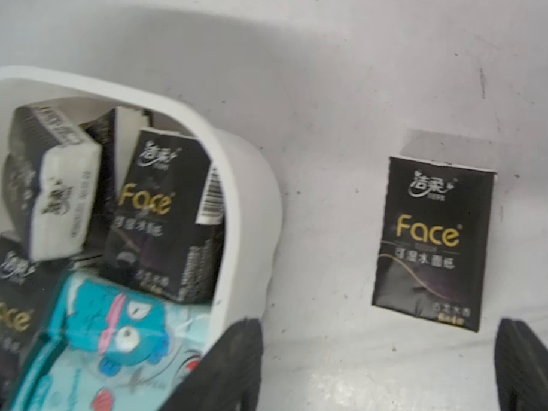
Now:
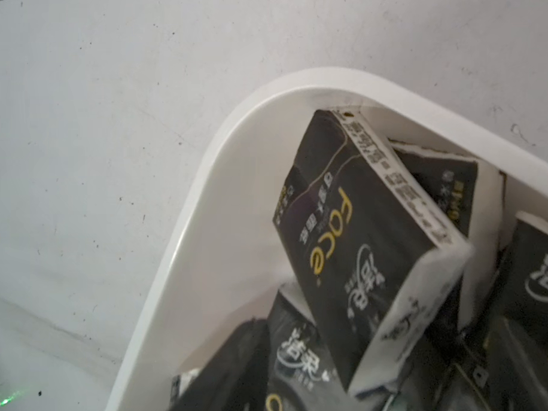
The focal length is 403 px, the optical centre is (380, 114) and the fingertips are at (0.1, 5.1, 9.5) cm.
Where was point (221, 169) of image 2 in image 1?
out of view
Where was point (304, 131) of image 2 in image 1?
[10, 125]
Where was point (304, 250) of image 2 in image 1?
[10, 195]
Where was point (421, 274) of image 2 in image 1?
[55, 162]
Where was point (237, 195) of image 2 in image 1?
out of view
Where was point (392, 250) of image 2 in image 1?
[41, 156]
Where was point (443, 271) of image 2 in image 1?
[75, 160]
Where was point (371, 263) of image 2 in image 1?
[32, 170]
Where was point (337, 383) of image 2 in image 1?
[39, 269]
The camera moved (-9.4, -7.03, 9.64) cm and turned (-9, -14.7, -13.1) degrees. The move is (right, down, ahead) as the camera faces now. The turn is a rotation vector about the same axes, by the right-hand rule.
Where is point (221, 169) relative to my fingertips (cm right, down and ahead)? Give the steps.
Match in image 1: out of view, so can't triangulate
Depth by eye ≈ 13.1 cm
Right of the camera = (x − centre x) × depth ÷ focal length = (221 − 380) × 13.1 ÷ 403 = -5.2 cm
Down from the camera = (y − centre y) × depth ÷ focal length = (169 − 114) × 13.1 ÷ 403 = 1.8 cm
Offset = (right, down, depth) − fingertips = (-5.2, 1.8, 13.1) − (0.1, 5.1, 9.5) = (-5.3, -3.3, 3.6) cm
Would the fingertips close on that exact spot? no
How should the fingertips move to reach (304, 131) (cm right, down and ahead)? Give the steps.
Match in image 1: (10, 125)
Lens distortion: small
Without the rotation = (10, 125) rotated by (9, 14.7, 13.1) degrees = (173, 4)
Parallax in x = 173 − 304 = -131 px
Pixels from centre = 173 − 380 = -207 px
Depth = (focal length × move right − pixels from centre × move ahead) ÷ parallax = (403 × (-9.4) − (-207) × 9.64) ÷ (-131) = (-3788.2 − (-1995.48)) ÷ (-131) = -1792.72 ÷ (-131) = 13.7 cm
Right of the camera = (x − centre x) × depth ÷ focal length = (304 − 380) × 13.7 ÷ 403 = -2.6 cm
Down from the camera = (y − centre y) × depth ÷ focal length = (131 − 114) × 13.7 ÷ 403 = 0.6 cm
Offset = (right, down, depth) − fingertips = (-2.6, 0.6, 13.7) − (0.1, 5.1, 9.5) = (-2.7, -4.5, 4.2) cm
Would the fingertips close on that exact spot? no
